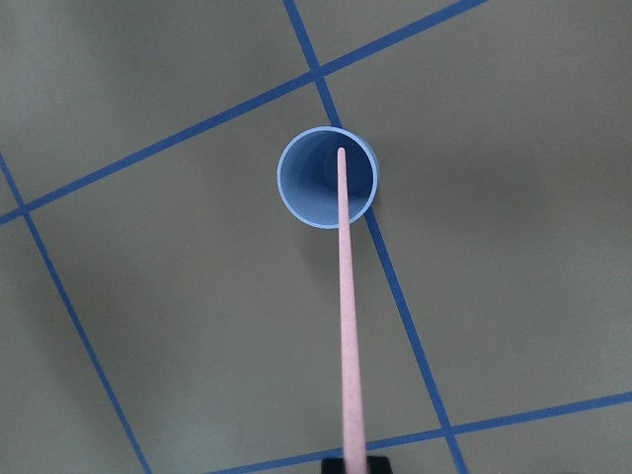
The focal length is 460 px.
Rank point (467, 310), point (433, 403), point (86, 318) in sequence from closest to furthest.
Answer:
point (467, 310) → point (433, 403) → point (86, 318)

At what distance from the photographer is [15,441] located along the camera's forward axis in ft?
2.17

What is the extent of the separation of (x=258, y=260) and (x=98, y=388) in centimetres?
29.9

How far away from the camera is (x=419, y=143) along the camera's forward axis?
0.43 meters

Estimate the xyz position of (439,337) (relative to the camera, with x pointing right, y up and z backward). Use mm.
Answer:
(126, -105, -470)

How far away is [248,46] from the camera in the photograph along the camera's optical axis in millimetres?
449

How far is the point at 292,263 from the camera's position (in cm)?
49.1

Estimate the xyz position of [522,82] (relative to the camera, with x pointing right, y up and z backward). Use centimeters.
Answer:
(18.0, 13.4, -39.9)

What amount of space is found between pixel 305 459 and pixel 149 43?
49.8 centimetres

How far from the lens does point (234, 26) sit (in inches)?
17.61

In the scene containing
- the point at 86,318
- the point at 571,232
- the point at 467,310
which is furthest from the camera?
the point at 86,318

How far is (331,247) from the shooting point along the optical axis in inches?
18.76

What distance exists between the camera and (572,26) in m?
0.38

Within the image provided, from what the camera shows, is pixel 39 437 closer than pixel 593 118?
No

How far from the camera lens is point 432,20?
0.41 m

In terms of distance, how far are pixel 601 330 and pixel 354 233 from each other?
0.25m

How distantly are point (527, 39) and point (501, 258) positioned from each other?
0.20 metres

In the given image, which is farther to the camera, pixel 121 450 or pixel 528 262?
pixel 121 450

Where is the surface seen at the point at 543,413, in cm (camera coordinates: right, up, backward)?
(22.9, -18.0, -46.2)

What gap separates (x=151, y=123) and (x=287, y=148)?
0.21 metres

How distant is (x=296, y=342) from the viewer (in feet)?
1.68

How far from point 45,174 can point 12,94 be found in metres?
0.10

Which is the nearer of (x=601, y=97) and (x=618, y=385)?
(x=601, y=97)
